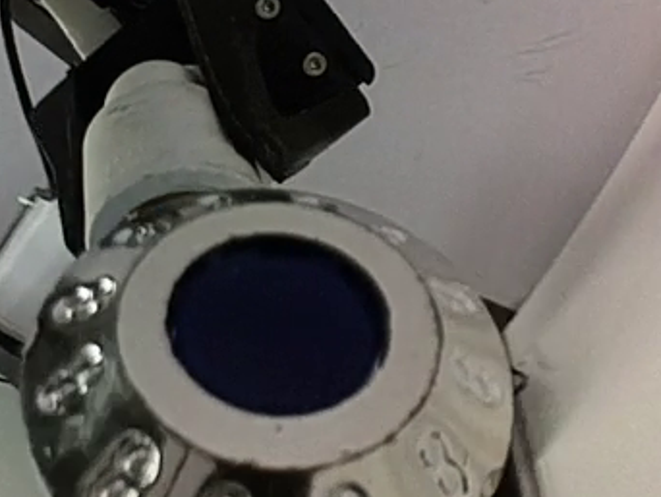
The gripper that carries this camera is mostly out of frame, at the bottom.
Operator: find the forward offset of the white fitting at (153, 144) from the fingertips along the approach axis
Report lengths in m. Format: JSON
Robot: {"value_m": 0.049}
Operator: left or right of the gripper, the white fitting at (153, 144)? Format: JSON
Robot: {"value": "left"}
